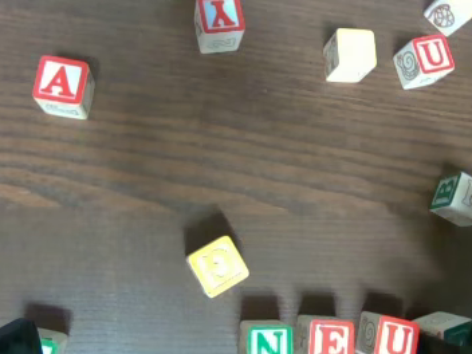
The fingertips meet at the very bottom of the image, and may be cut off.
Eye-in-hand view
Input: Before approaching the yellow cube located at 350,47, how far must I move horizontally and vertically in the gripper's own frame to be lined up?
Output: Right by 75 millimetres, up by 26 millimetres
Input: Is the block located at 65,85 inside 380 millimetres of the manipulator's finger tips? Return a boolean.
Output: True
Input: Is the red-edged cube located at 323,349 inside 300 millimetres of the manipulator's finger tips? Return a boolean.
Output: True
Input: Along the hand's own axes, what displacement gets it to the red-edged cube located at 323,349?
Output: Right by 49 millimetres, down by 145 millimetres, forward by 138 millimetres
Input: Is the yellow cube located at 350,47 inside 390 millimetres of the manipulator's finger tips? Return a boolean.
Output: True
